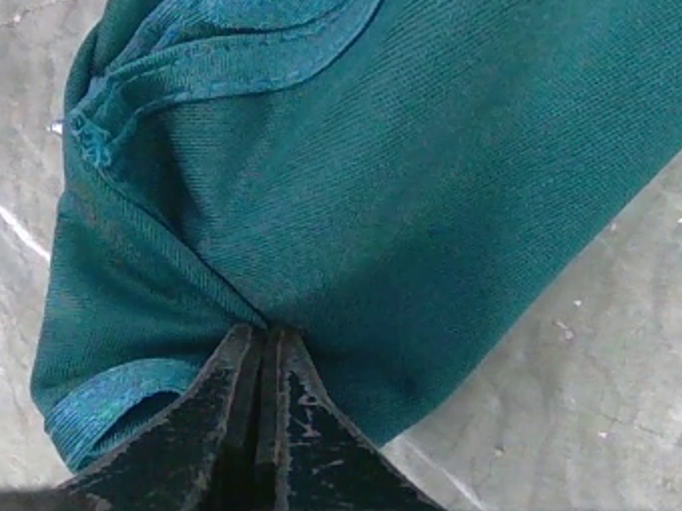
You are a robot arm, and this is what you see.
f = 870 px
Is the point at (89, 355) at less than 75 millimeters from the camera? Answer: nope
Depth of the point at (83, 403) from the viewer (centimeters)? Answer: roughly 14.6 centimeters
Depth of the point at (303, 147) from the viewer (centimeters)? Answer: roughly 13.4 centimeters
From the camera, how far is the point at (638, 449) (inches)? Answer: roughly 5.7 inches
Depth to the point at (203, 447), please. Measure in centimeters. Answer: roughly 9.2 centimeters
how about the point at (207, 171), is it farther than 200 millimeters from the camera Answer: nope
